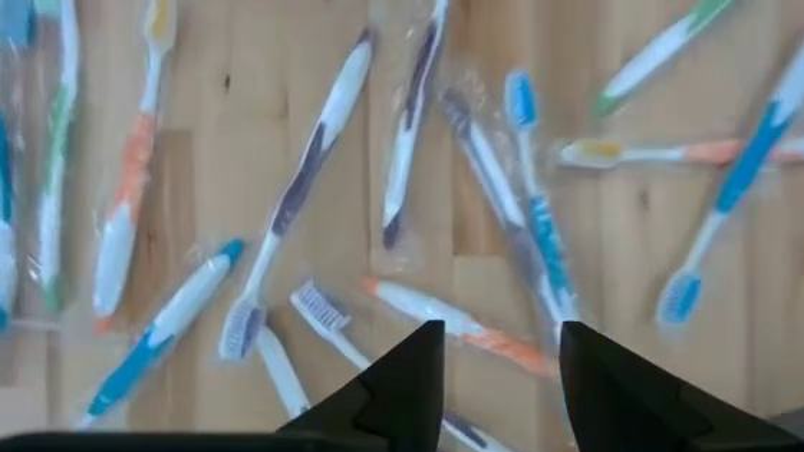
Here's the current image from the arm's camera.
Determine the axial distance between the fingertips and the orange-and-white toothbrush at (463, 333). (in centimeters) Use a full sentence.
The along-axis distance from the fingertips to the orange-and-white toothbrush at (463, 333) works out to 12.0 centimeters.
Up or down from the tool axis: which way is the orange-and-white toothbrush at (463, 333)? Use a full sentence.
In the gripper's own frame, pointing straight at the orange-and-white toothbrush at (463, 333) requires the gripper to move down.
